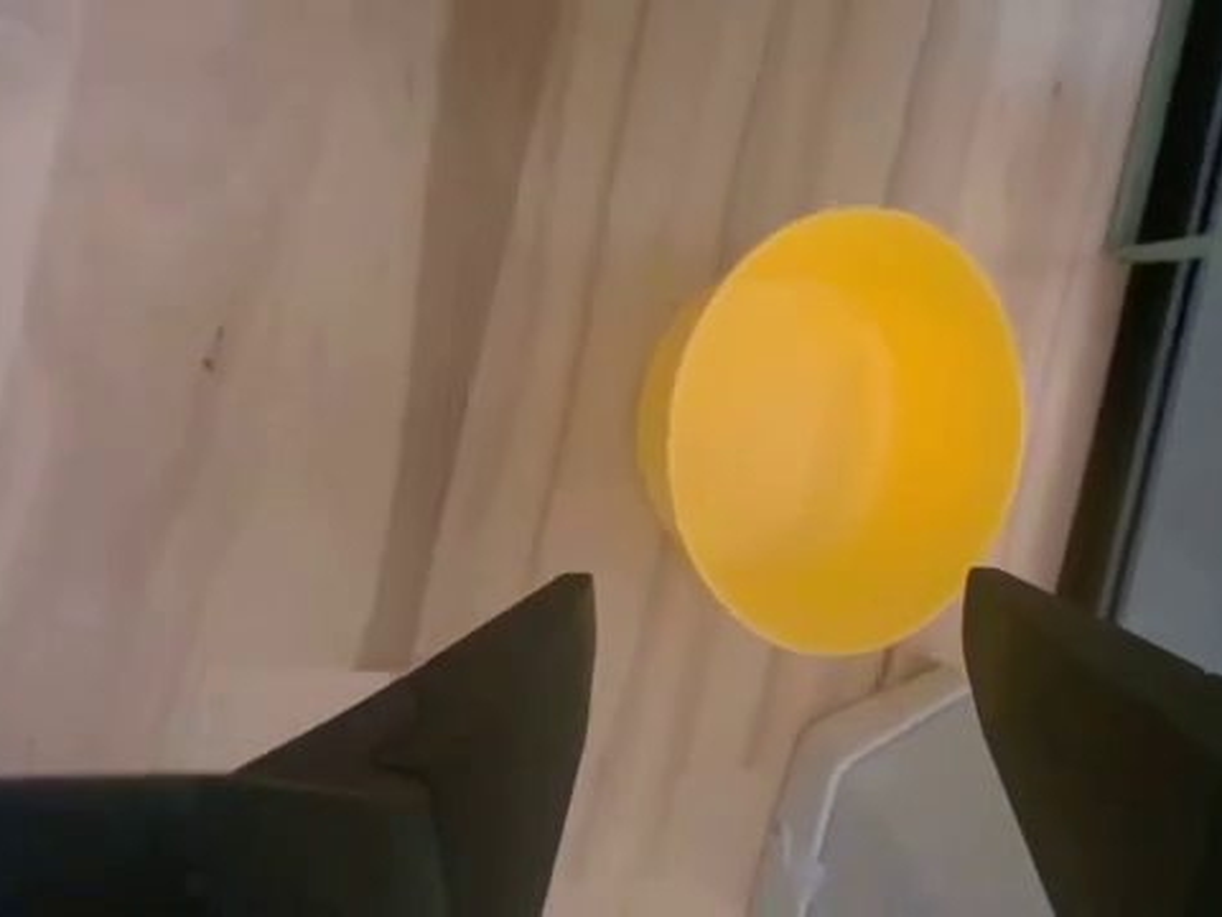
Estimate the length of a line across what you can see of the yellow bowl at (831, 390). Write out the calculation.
Physical size ≈ 11.6 cm
Edges: (690, 556), (1002, 306)
Apparent size = √((1002 − 690)² + (556 − 306)²) = 400 px
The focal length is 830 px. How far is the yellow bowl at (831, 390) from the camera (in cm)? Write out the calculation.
Depth = focal length × physical size / apparent size = 830 × 11.6 / 400 = 24.1 cm
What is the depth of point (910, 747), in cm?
25.6
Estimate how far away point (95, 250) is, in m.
0.172
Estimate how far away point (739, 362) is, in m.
0.247
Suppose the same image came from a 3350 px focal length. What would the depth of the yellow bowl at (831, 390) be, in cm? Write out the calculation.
Depth = focal length × physical size / apparent size = 3350 × 11.6 / 400 = 97.2 cm
